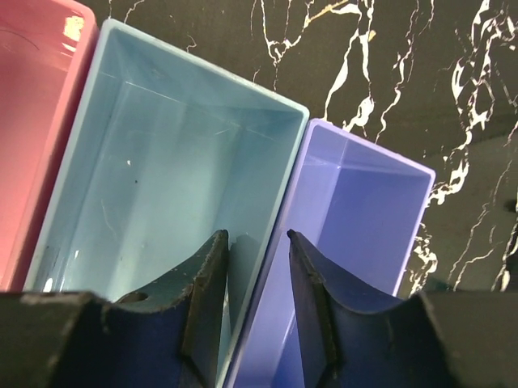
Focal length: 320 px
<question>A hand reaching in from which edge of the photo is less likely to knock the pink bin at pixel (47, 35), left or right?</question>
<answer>right</answer>
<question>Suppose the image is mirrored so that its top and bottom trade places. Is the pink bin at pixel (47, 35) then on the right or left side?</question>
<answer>left</answer>
